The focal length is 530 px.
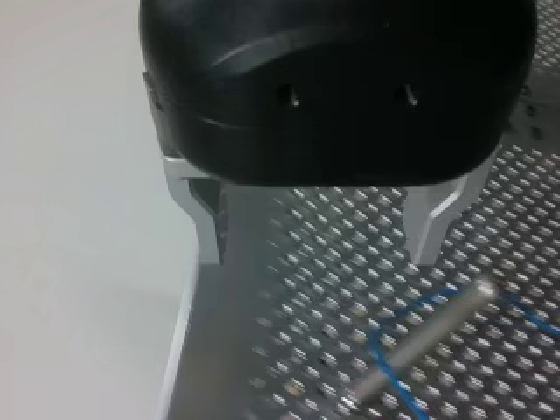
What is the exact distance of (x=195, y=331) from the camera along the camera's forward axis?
329mm

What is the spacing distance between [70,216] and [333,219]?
186 millimetres

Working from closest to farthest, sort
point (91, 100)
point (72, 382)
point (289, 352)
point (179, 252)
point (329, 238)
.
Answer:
point (72, 382) → point (289, 352) → point (179, 252) → point (329, 238) → point (91, 100)

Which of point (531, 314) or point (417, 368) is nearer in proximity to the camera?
point (417, 368)

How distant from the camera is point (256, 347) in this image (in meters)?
0.331

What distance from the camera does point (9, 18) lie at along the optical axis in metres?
0.459

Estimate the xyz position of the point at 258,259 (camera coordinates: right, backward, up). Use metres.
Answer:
(-0.015, -0.368, -0.035)

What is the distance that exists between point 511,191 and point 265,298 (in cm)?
24.6

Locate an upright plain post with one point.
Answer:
(427, 336)

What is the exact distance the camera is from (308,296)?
0.359 metres

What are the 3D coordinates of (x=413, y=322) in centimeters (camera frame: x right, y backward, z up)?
(9.2, -36.5, -7.8)

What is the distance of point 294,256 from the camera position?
1.231 ft

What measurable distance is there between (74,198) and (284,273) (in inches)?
6.03

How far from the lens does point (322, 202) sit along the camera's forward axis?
16.09 inches

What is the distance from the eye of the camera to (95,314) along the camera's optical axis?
323mm

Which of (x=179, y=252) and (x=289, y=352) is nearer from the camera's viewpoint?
(x=289, y=352)

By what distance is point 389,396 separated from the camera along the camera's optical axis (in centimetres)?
33.2

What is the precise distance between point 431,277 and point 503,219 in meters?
0.095
